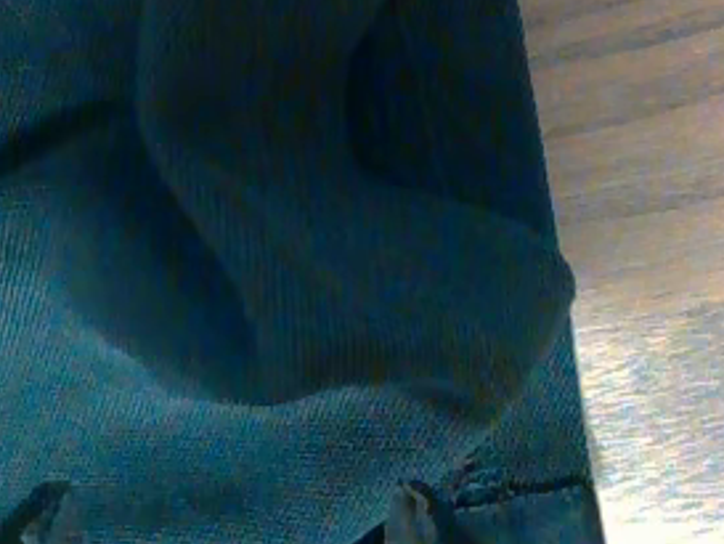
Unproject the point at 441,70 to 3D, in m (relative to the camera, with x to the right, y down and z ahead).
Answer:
(0.010, -0.026, 0.113)

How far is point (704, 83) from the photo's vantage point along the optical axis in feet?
0.41

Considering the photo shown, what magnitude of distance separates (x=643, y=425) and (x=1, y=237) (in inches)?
3.95

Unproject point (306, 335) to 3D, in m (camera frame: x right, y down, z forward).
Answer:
(-0.007, 0.008, 0.108)

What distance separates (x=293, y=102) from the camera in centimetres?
10.6

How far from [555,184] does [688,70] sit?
0.075 ft

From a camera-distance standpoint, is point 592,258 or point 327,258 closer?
point 327,258

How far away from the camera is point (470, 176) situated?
4.62 inches

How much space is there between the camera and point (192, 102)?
0.10 m

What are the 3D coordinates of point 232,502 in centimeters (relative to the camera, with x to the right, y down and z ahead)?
(-2.0, 3.5, 13.0)

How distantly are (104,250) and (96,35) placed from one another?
1.18 inches

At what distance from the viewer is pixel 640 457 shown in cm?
14.2

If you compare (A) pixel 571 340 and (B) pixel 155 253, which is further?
(A) pixel 571 340

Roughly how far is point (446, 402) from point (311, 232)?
0.090ft

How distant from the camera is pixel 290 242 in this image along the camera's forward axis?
107mm

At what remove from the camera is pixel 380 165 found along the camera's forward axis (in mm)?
115

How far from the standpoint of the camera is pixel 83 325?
0.389ft

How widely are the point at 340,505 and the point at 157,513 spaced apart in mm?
31

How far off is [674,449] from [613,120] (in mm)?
53

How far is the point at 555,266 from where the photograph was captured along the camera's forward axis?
116 millimetres
